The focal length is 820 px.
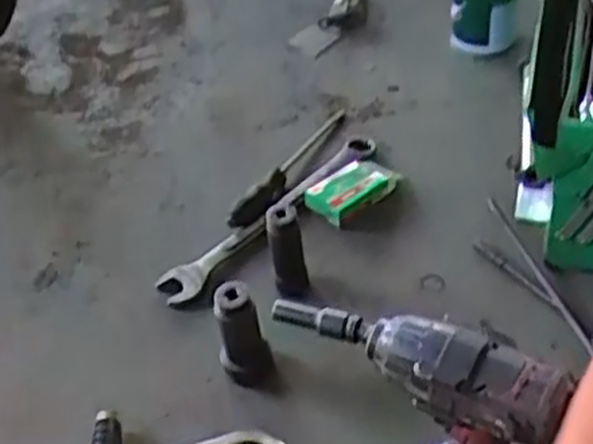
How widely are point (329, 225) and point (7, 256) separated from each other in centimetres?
44.3

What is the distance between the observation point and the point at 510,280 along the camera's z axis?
3.398 ft

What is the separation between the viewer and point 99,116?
1313 millimetres

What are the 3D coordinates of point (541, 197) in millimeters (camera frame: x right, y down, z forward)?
(329, -34, 1125)

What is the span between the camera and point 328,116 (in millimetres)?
1330

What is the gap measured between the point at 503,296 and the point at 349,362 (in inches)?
8.50

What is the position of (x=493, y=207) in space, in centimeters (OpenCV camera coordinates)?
(26.7, -1.9, 112.8)

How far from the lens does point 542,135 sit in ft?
2.996

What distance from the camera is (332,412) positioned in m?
0.900

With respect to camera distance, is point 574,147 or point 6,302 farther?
point 6,302

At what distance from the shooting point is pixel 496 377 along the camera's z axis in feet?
2.027

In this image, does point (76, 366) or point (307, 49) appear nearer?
point (76, 366)

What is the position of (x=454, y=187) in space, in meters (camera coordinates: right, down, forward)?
(0.229, -0.050, 1.203)

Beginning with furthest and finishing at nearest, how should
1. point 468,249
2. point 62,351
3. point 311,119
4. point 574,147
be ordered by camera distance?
point 311,119
point 468,249
point 62,351
point 574,147

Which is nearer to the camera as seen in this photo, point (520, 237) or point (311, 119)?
point (520, 237)

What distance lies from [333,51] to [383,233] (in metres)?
0.460

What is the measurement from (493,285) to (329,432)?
296 mm

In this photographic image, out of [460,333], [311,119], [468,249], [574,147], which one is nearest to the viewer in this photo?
[460,333]

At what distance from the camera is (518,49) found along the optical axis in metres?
1.355

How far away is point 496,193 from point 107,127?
613 mm

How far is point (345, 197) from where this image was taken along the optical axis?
1134 millimetres

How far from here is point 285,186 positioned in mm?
1188

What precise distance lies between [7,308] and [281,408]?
0.395m
